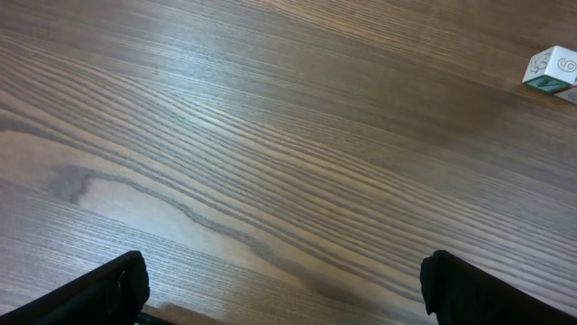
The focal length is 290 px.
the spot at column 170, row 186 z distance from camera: 31.9cm
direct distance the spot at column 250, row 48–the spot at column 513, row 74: 28.4cm
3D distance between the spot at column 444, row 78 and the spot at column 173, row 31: 30.0cm
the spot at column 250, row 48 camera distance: 31.9cm
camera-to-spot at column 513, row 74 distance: 30.9cm
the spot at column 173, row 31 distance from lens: 32.2cm
